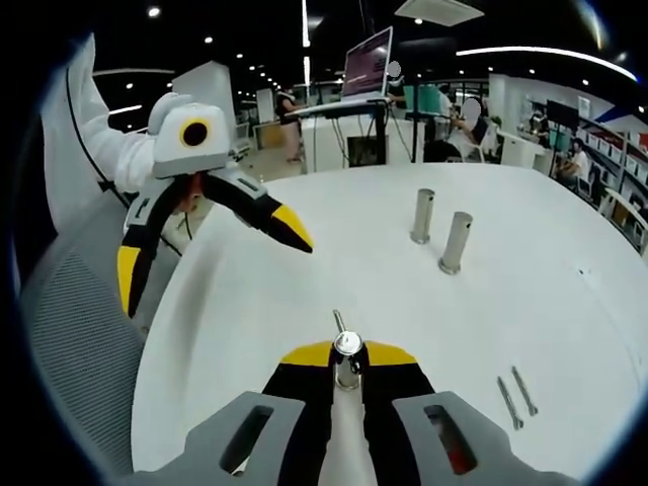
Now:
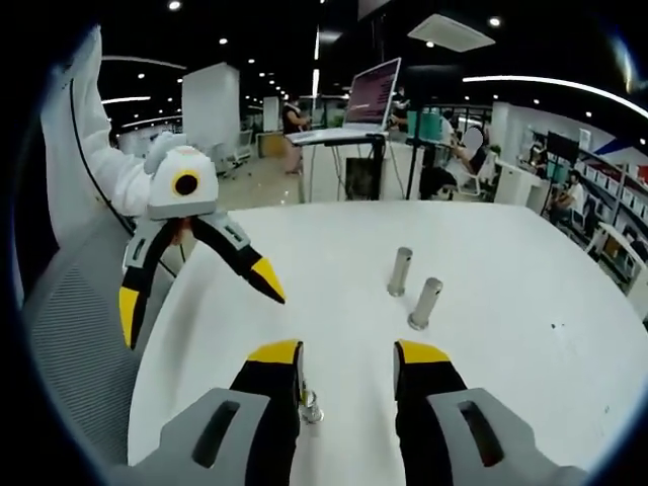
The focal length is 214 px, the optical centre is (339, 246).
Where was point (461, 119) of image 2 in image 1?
[458, 94]
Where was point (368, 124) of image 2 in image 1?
[367, 93]
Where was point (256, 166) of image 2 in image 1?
[257, 158]
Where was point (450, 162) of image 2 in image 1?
[451, 135]
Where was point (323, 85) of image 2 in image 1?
[315, 72]
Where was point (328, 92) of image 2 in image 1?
[321, 78]
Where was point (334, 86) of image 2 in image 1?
[327, 72]
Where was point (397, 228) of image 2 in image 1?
[410, 186]
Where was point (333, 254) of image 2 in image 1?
[349, 212]
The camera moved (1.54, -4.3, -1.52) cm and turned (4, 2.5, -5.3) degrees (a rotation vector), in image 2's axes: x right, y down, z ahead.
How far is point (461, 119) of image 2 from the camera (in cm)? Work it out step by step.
Same point in image 1: (458, 94)
Lens distortion: too large to triangulate
Depth by eye ≈ 417.3 cm
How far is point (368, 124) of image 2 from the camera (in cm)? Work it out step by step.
Same point in image 1: (367, 93)
Lens distortion: too large to triangulate
Depth by eye ≈ 57.5 cm
